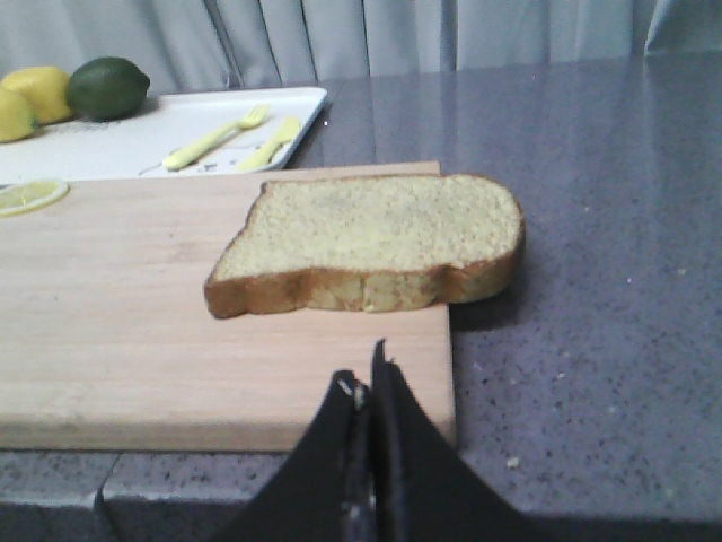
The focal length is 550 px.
- If the camera pans steadily, which direction, right or left, makes the cutting board at pixel (119,361) drop out of view soonest?
- right
- Sweeping your eyes across from the left edge, would the cutting board at pixel (119,361) be seen before or after the midpoint?
- before
